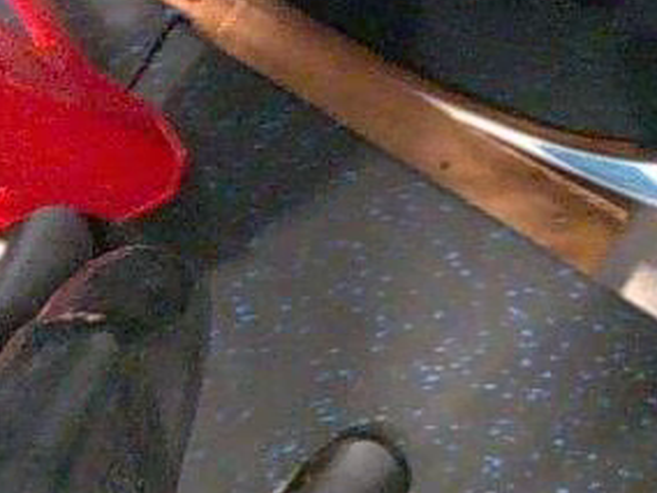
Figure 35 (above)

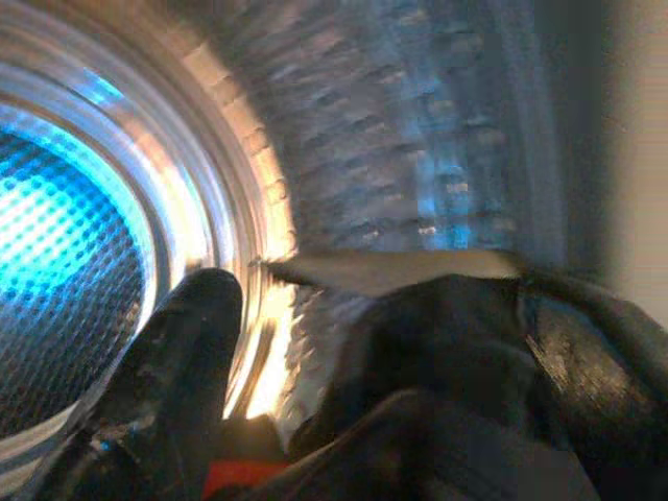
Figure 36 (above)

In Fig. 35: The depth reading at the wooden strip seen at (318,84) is 0.720 meters.
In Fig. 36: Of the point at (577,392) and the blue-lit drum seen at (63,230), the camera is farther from the blue-lit drum seen at (63,230).
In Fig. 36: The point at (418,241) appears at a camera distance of 0.396 meters.
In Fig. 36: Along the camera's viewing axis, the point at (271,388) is 0.461 meters out.
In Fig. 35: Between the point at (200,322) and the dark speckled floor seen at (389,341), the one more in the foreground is the point at (200,322).
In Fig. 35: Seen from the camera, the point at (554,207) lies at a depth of 0.701 meters.
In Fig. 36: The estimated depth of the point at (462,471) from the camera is 0.067 meters.
